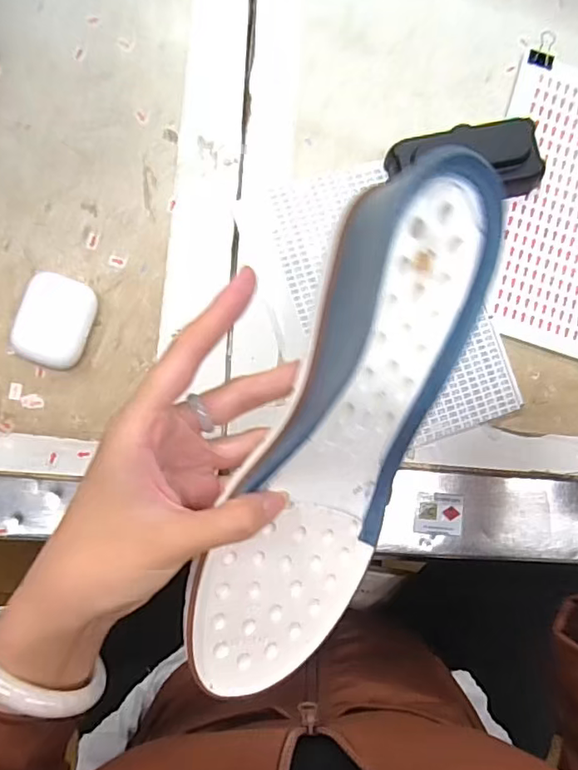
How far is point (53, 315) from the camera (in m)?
0.35
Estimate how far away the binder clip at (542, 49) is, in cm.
41.3
